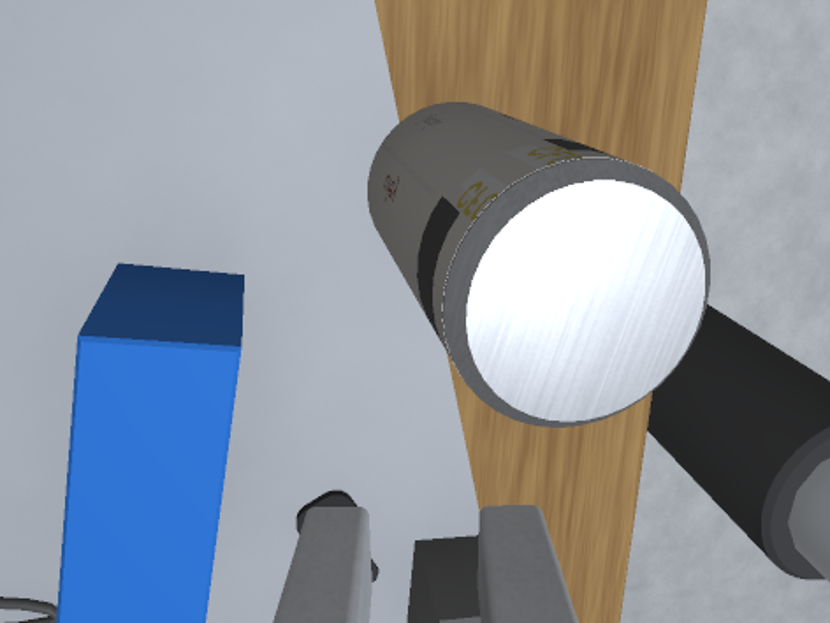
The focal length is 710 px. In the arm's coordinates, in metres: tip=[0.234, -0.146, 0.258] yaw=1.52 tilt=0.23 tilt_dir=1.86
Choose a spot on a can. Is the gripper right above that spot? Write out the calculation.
Can: at (540, 261)
Where the gripper would land: (315, 207)
Offset right in the picture: about 0.040 m
Offset up in the picture: about 0.016 m, after correcting for the viewing angle (in raw pixels, the point is below the landing spot)
Picture right, in the arm's axes = (cos(yaw), sin(yaw)) = (cos(1.52), sin(1.52)) = (0.051, 0.999)
Picture up, in the arm's axes = (-sin(yaw), cos(yaw)) = (-0.999, 0.051)
Move = offset right * picture right + offset up * picture up = 0.040 * (0.051, 0.999) + 0.016 * (-0.999, 0.051) = (-0.014, 0.041) m
Target = tip + move = (0.234, -0.146) + (-0.014, 0.041) = (0.220, -0.105) m
Distance to move = sqrt((-0.014)^2 + 0.041^2) = 0.043 m
Lined up (within 0.02 m)? 0.043 >= 0.02, so no
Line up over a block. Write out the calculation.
Block: at (148, 453)
Where the gripper would land: (315, 207)
Offset right in the picture: about -0.055 m
Offset up in the picture: about -0.054 m
Picture right, in the arm's axes = (cos(yaw), sin(yaw)) = (cos(1.52), sin(1.52)) = (0.051, 0.999)
Picture up, in the arm's axes = (-sin(yaw), cos(yaw)) = (-0.999, 0.051)
Move = offset right * picture right + offset up * picture up = -0.055 * (0.051, 0.999) + (-0.054) * (-0.999, 0.051) = (0.051, -0.058) m
Target = tip + move = (0.234, -0.146) + (0.051, -0.058) = (0.285, -0.204) m
Distance to move = sqrt(0.051^2 + (-0.058)^2) = 0.077 m
Lined up before the move (within 0.02 m)? 0.077 >= 0.02, so no
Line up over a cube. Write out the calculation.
Cube: at (445, 588)
Where the gripper would land: (315, 207)
Offset right in the picture: about 0.043 m
Offset up in the picture: about -0.155 m
Picture right, in the arm's axes = (cos(yaw), sin(yaw)) = (cos(1.52), sin(1.52)) = (0.051, 0.999)
Picture up, in the arm's axes = (-sin(yaw), cos(yaw)) = (-0.999, 0.051)
Move = offset right * picture right + offset up * picture up = 0.043 * (0.051, 0.999) + (-0.155) * (-0.999, 0.051) = (0.157, 0.035) m
Target = tip + move = (0.234, -0.146) + (0.157, 0.035) = (0.391, -0.111) m
Distance to move = sqrt(0.157^2 + 0.035^2) = 0.161 m
Lined up before the move (within 0.02 m)? 0.161 >= 0.02, so no
